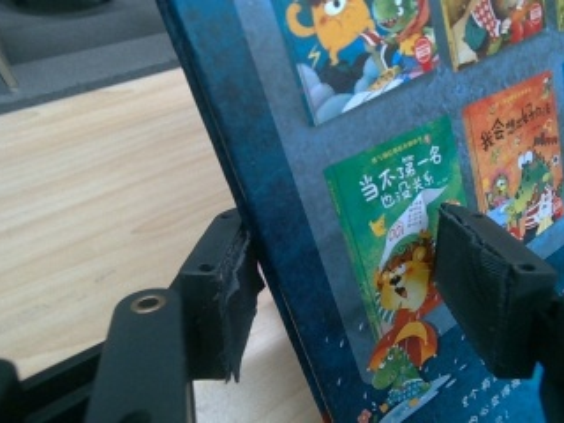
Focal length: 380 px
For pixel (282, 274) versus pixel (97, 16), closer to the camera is pixel (282, 274).
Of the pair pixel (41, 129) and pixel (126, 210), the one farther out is pixel (41, 129).
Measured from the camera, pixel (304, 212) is 0.083 meters away.
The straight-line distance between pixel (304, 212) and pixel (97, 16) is 1.888 meters.
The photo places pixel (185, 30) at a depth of 0.069 meters.
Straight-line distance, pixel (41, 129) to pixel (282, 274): 0.359 meters.
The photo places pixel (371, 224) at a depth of 0.088 meters.
